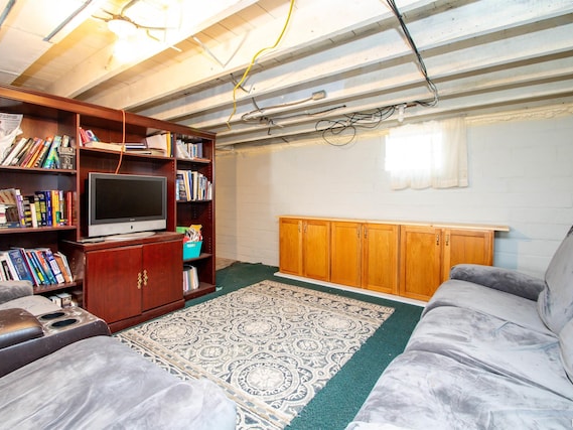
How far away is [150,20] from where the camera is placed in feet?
6.00

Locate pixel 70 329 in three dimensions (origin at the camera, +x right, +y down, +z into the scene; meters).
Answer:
(-1.07, 0.57, 1.43)

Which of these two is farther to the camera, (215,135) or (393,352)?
(215,135)

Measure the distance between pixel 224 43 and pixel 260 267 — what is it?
3468 mm

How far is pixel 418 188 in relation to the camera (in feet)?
12.0

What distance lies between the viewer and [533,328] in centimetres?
154

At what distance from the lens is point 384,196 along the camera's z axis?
12.9 ft

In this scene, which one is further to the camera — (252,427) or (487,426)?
(252,427)

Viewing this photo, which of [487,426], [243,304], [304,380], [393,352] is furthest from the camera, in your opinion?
[243,304]

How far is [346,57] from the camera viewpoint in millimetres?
2122

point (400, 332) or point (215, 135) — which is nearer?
point (400, 332)

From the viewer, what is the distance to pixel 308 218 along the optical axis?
13.5 ft

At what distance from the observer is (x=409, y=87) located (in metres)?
2.74

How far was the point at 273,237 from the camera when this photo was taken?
501cm

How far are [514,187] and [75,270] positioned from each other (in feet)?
14.3

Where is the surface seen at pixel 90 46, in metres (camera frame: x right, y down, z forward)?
(-1.50, -1.28, 2.21)

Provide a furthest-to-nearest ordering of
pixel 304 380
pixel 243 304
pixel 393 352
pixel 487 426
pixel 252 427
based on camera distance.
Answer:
pixel 243 304, pixel 393 352, pixel 304 380, pixel 252 427, pixel 487 426

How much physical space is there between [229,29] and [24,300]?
2151mm

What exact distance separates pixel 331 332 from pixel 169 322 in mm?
1486

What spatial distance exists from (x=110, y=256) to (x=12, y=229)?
671mm

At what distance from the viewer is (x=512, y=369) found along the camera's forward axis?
1198mm

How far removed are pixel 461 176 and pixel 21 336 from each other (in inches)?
154

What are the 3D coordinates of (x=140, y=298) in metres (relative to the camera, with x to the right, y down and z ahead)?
(-1.36, 0.78, 2.70)
